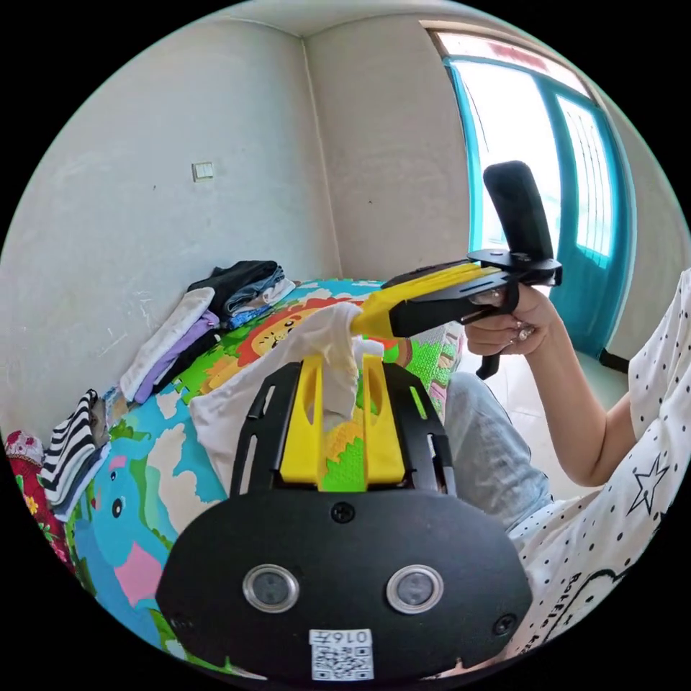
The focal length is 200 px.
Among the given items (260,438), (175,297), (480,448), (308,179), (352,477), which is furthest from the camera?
(308,179)

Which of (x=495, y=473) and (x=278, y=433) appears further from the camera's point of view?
(x=495, y=473)

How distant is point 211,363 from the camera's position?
552 millimetres

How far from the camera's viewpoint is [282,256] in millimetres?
1186

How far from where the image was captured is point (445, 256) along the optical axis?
1264 mm

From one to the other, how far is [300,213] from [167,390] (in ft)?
4.327

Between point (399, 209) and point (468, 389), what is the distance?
4.450 ft

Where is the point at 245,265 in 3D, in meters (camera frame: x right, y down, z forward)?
(-0.436, -0.375, 0.767)

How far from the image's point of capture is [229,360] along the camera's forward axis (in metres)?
0.545

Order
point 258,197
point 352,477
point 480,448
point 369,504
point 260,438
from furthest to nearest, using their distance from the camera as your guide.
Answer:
1. point 258,197
2. point 480,448
3. point 352,477
4. point 260,438
5. point 369,504

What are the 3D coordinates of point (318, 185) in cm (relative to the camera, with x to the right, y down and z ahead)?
(-21.7, -127.7, 123.2)

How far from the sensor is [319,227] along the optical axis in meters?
1.391

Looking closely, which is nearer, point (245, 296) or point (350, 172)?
point (245, 296)

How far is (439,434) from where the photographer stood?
0.240 ft

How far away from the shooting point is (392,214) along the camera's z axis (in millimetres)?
1254

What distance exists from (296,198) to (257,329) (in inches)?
41.81

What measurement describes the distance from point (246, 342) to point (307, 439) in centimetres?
61.8

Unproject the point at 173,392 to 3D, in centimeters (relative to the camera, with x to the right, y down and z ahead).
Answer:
(-50.7, 11.5, 45.7)

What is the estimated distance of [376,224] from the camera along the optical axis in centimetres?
135.0

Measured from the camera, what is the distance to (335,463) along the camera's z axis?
27.5 cm

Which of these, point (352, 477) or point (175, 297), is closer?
point (352, 477)

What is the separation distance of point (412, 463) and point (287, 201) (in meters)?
1.492

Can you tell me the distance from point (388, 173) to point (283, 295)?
119.1cm
